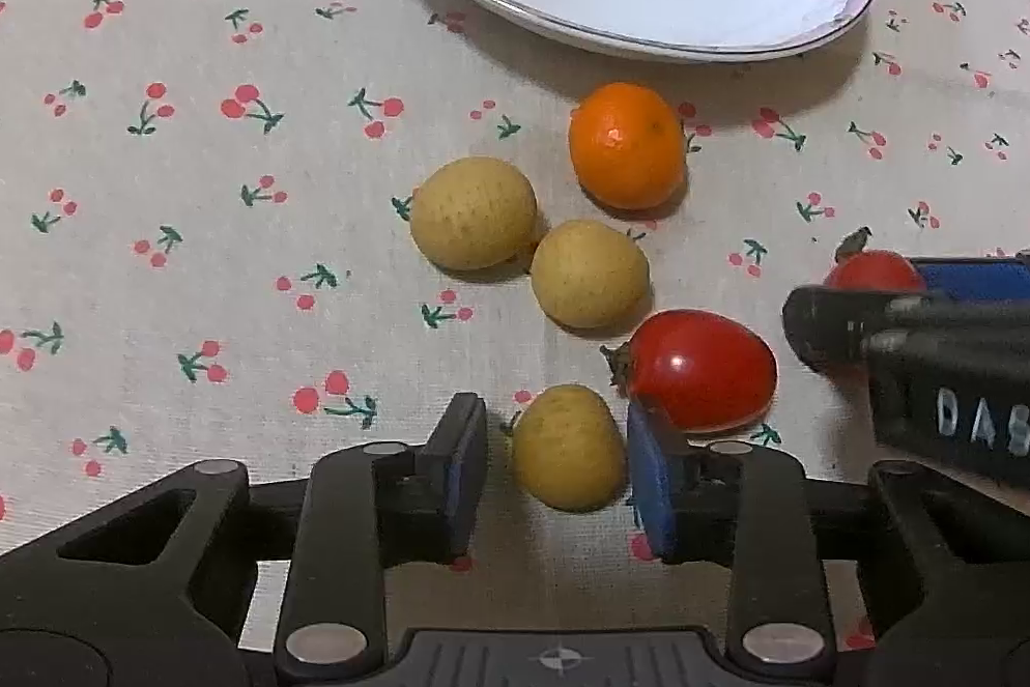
Does the orange at [627, 146] measure less than 0.074 metres from side to side?
yes
Which of these two is further from the camera: the orange at [627, 146], the yellow-brown round fruit at [564, 440]? Use a full sentence.
Between the orange at [627, 146] and the yellow-brown round fruit at [564, 440], the more distant from the lens is the orange.
Using depth, how far is the yellow-brown round fruit at [564, 440] from the orange at [627, 146]? Round it. Use a full sentence.
As the crow flies, the yellow-brown round fruit at [564, 440] to the orange at [627, 146] is 0.08 metres.
